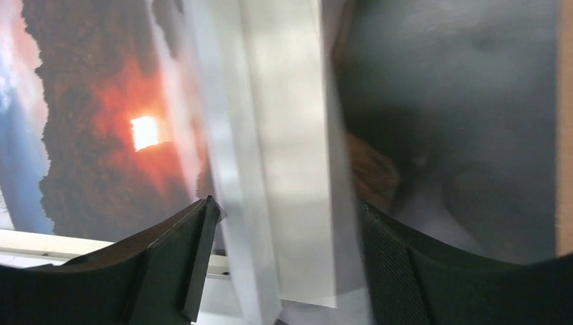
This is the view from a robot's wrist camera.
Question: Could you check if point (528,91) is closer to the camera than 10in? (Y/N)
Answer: Y

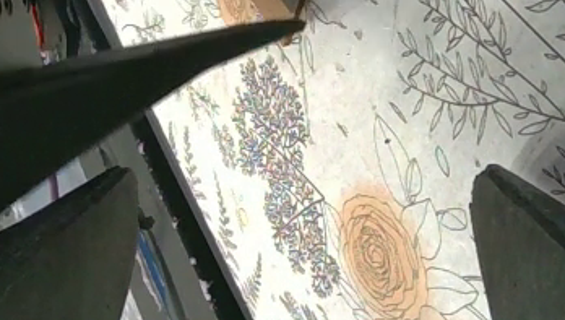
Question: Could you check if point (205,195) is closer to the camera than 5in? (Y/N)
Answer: N

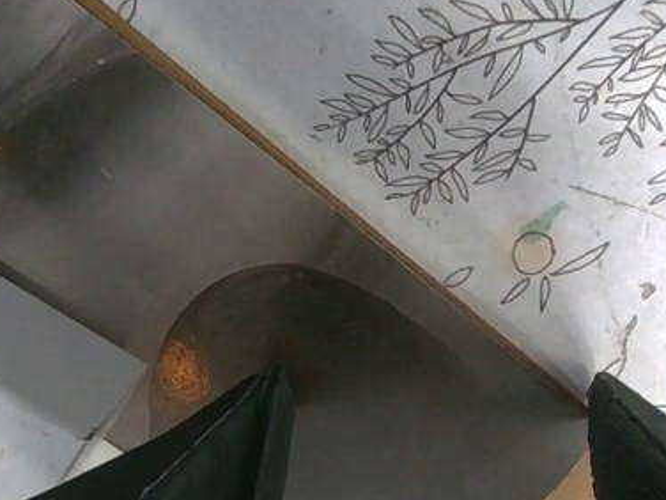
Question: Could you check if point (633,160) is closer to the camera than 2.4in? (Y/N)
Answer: N

